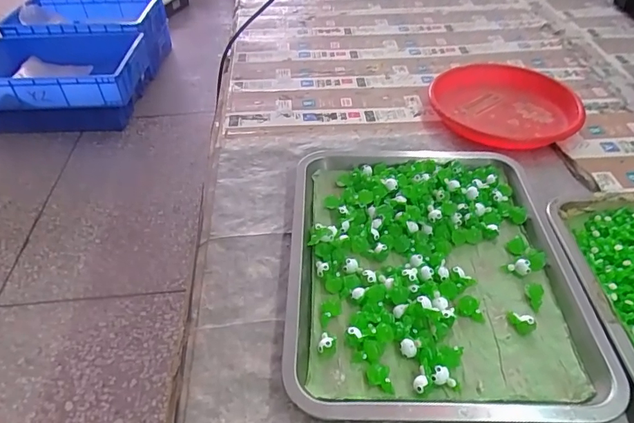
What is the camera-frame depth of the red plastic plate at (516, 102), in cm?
65.5
